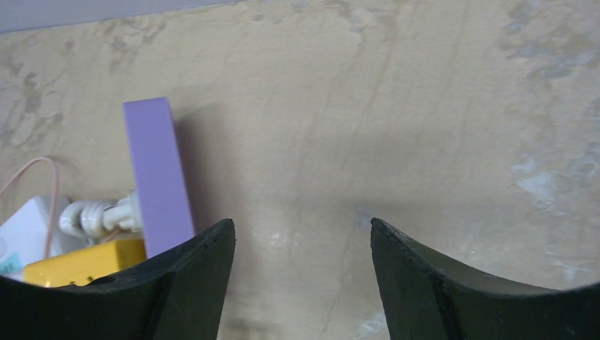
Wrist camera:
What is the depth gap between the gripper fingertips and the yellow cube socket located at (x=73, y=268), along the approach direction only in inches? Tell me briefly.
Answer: Approx. 0.2 inches.
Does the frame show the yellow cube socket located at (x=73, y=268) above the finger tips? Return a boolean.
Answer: False.
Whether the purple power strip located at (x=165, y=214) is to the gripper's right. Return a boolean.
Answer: False
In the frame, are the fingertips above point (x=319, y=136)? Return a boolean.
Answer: False.
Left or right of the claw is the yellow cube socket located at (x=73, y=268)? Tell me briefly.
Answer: left
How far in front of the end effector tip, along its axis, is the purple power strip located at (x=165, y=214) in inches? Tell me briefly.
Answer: Close to 1.6 inches.
